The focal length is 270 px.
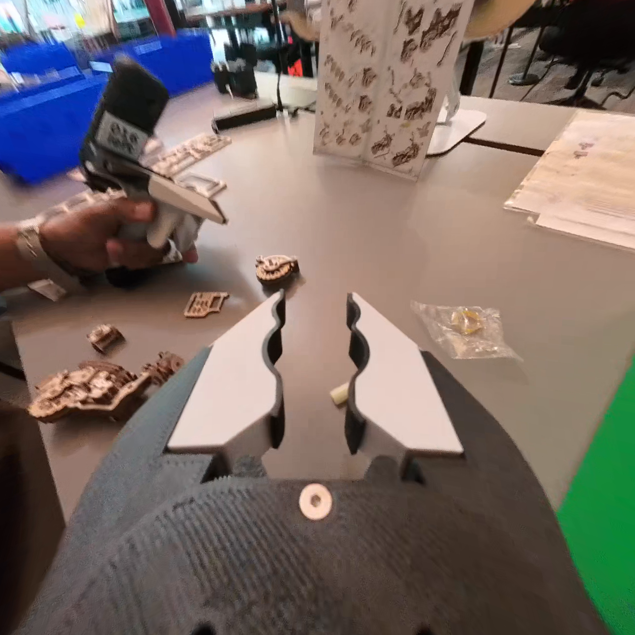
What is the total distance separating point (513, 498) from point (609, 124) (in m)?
0.566

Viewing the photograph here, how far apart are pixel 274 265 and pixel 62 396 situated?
190 mm

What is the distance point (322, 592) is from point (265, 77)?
1.057m

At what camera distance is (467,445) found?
6.4 centimetres

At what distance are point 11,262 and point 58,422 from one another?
17.8cm

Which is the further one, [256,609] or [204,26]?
[204,26]

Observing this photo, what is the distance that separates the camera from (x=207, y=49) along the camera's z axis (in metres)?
0.784

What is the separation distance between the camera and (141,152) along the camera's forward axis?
28.6 cm

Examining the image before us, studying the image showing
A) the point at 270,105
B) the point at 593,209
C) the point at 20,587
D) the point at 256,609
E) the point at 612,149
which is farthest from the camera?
the point at 270,105

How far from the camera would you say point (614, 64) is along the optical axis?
1.427 m

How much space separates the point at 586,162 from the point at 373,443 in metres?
0.453

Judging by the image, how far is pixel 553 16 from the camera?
1.375 metres

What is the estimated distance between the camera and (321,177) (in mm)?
385

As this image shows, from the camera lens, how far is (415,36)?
0.282 meters

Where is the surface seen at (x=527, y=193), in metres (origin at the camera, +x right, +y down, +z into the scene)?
(0.235, -0.138, 0.298)

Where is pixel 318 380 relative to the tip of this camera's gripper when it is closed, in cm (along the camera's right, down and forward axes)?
(0.1, 6.2, 4.7)

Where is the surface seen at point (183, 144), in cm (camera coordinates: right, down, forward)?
(-26.5, -34.2, 52.6)

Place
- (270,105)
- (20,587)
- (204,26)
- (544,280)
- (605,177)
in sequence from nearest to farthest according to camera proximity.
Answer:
1. (20,587)
2. (544,280)
3. (605,177)
4. (270,105)
5. (204,26)

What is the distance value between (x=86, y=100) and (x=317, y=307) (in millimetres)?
640

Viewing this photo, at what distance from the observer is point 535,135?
37.7 centimetres

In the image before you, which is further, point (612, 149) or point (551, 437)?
point (612, 149)

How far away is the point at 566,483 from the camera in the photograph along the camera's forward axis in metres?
0.145

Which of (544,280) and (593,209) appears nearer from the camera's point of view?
(544,280)

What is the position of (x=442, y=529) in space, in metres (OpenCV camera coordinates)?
(0.022, 0.037, 0.047)

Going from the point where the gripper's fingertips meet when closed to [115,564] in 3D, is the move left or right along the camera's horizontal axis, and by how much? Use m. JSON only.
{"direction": "left", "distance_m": 0.032}

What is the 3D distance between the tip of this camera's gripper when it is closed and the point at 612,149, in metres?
0.447

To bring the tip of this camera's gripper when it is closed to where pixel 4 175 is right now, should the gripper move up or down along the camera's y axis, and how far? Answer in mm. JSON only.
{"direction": "up", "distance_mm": 290}
